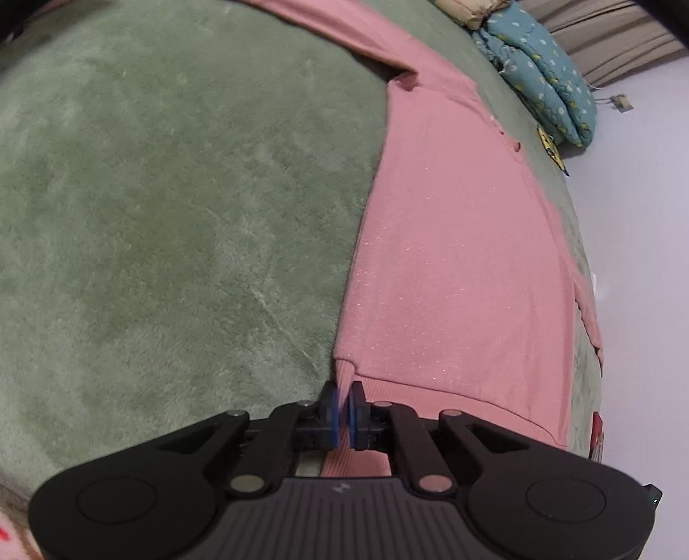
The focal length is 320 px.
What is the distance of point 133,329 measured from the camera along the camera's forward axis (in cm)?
12.4

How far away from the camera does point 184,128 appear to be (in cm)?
16.0

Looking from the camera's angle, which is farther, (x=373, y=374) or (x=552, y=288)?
(x=552, y=288)

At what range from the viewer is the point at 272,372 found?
15.9cm

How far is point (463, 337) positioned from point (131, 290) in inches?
8.64

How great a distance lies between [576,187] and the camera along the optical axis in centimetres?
98.3

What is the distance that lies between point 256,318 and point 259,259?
0.034 meters

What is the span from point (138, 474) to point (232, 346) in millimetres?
97

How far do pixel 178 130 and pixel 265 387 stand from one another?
0.538ft

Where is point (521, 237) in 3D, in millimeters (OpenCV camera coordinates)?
(235, -102, 367)

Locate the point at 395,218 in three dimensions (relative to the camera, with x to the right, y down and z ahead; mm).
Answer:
(40, -72, 232)

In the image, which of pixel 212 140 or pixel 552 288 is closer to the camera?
pixel 212 140

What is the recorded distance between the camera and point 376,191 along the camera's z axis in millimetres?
231

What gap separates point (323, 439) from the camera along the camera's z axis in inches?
4.05

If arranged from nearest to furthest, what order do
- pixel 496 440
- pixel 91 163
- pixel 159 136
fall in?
1. pixel 496 440
2. pixel 91 163
3. pixel 159 136

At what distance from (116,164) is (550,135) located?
5.219ft

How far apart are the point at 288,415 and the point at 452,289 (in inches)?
7.08

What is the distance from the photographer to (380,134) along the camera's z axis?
262mm

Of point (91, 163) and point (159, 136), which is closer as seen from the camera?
point (91, 163)

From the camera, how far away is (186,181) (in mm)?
155

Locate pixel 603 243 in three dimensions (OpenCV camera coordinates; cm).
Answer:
(91.3, -24.9, 82.7)

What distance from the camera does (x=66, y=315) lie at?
0.347 ft

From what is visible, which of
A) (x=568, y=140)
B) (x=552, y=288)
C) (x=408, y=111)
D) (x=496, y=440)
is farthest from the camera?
(x=568, y=140)
